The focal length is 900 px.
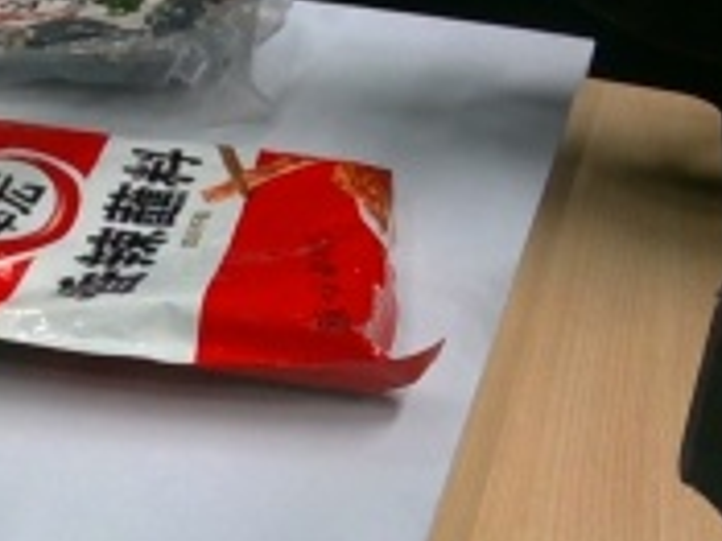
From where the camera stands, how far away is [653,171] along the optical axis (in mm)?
454

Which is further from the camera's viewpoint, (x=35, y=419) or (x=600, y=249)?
(x=600, y=249)

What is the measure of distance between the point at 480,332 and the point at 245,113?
0.583ft

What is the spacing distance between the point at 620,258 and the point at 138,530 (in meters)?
0.241

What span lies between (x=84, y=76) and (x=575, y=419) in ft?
0.826

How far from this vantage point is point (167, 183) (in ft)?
1.034

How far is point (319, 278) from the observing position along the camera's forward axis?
0.269 m

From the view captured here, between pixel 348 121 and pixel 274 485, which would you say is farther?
pixel 348 121

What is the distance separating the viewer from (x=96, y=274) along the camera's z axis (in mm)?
263

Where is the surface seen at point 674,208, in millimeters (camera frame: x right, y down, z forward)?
(132, -27, 424)

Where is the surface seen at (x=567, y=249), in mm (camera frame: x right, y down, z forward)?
(79, -8, 380)

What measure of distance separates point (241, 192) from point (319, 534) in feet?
0.452

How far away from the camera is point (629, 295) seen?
1.177 ft

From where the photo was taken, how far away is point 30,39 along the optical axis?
395 millimetres

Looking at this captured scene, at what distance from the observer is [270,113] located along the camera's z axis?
0.420m

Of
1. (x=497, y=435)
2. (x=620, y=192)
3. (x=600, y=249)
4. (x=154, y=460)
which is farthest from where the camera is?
(x=620, y=192)

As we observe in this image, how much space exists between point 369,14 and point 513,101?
0.465 ft

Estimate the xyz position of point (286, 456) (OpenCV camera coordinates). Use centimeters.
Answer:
(-2.0, 4.9, 23.6)

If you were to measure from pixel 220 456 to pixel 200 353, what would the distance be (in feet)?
0.097

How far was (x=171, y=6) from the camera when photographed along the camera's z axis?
0.422 m

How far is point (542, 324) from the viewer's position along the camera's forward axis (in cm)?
33.5

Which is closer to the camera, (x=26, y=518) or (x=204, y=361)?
(x=26, y=518)

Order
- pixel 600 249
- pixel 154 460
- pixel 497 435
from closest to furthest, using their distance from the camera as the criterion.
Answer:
1. pixel 154 460
2. pixel 497 435
3. pixel 600 249
